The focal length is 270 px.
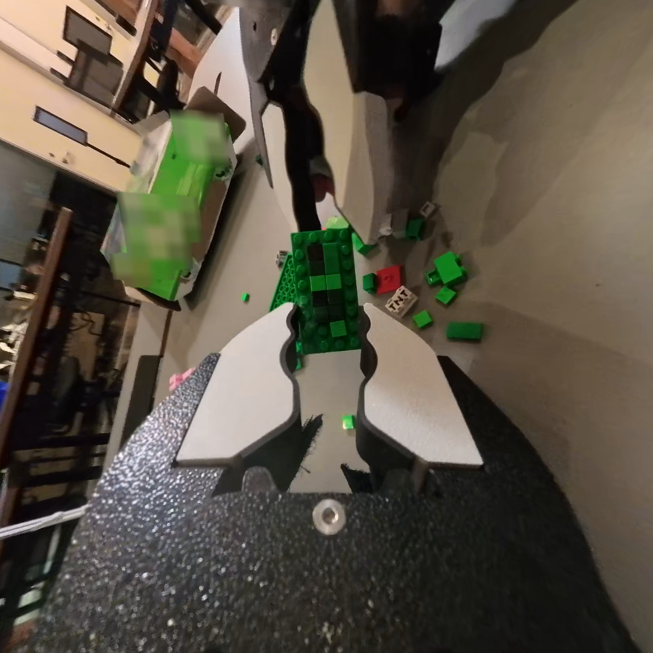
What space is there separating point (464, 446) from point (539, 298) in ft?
0.31

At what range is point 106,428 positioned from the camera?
2990 mm

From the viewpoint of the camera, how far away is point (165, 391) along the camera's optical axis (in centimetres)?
37.6

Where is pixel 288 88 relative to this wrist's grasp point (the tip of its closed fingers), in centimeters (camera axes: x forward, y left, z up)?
(0.4, 2.1, 12.0)

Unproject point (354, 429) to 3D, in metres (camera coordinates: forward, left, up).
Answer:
(0.170, -0.017, -0.064)

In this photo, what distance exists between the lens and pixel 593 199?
0.12 m

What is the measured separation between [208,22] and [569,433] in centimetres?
349.9

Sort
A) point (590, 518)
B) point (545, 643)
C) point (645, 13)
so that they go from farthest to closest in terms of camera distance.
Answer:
point (645, 13) > point (590, 518) > point (545, 643)

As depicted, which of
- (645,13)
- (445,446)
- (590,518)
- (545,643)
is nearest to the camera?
(545,643)

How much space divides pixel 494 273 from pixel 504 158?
64mm

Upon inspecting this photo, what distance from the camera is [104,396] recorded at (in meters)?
2.73

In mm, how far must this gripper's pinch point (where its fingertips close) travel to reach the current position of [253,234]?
204

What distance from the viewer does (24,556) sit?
1.14m

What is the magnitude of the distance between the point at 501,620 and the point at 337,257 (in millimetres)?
129

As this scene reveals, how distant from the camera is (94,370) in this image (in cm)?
285.2

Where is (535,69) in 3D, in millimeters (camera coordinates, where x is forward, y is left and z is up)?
(145, -111, 136)

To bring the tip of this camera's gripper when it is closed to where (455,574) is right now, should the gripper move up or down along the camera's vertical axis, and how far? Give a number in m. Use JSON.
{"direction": "down", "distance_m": 0.048}

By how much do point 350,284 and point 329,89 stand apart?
8.1cm

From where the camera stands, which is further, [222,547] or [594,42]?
[594,42]

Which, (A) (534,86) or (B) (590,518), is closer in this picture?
(B) (590,518)

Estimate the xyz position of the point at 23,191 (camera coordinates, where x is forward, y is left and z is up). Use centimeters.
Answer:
(273.0, 302.1, 134.0)

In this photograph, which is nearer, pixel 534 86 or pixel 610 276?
pixel 610 276

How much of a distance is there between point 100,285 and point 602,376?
4472 millimetres

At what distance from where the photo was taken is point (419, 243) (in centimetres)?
16.8

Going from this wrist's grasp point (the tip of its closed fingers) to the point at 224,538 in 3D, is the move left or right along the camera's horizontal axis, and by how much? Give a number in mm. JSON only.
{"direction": "left", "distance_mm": 18}

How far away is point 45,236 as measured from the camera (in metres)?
2.83

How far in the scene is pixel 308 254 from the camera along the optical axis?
0.14 m
